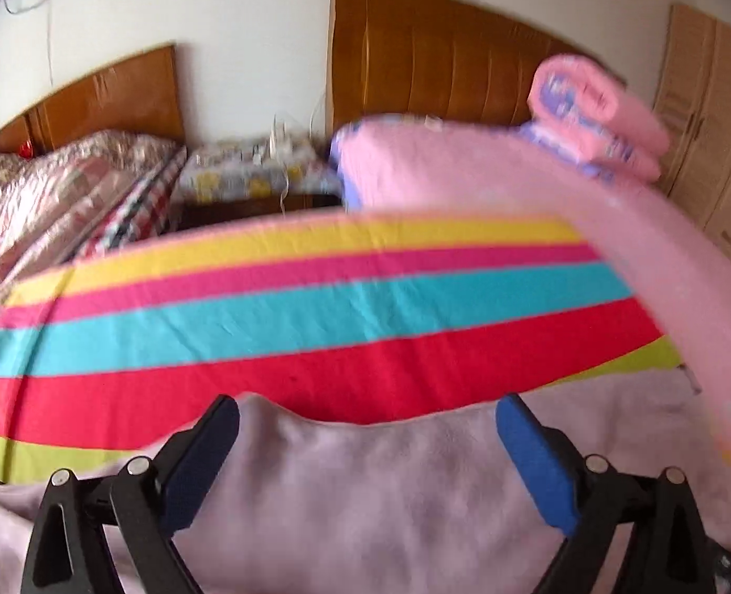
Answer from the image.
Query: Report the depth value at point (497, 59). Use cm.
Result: 102.2
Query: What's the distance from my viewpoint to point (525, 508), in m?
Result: 0.131
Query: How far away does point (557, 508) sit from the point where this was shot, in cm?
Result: 5.9
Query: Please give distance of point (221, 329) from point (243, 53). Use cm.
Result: 126.1
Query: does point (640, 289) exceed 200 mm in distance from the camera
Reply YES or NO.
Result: YES.
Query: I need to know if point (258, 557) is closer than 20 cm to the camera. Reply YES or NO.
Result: YES.
